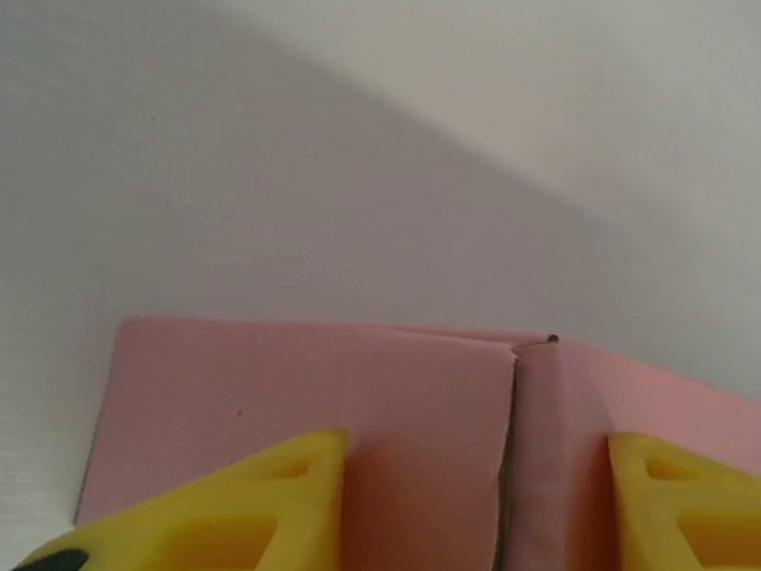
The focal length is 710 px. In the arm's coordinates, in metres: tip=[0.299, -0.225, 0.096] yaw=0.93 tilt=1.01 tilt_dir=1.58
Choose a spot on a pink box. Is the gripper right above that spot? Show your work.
Pink box: pixel (263, 397)
Where the gripper would land: (162, 393)
Error right in the image ≈ -0.011 m, after correcting for the viewing angle (in raw pixels, the point is right of the landing spot)
Error up in the image ≈ 0.007 m
Image right, in the arm's axes = (cos(yaw), sin(yaw)) = (cos(0.93), sin(0.93)) = (0.598, 0.802)
Image up, in the arm's axes = (-sin(yaw), cos(yaw)) = (-0.802, 0.598)
Move = error right × image right + error up × image up = -0.011 × (0.598, 0.802) + 0.007 × (-0.802, 0.598) = (-0.012, -0.005) m
New position = tip + move = (0.299, -0.225) + (-0.012, -0.005) = (0.287, -0.230) m
Distance to move = √((-0.012)² + (-0.005)²) = 0.013 m
Lined up (within 0.02 m)? 0.013 < 0.02, so yes
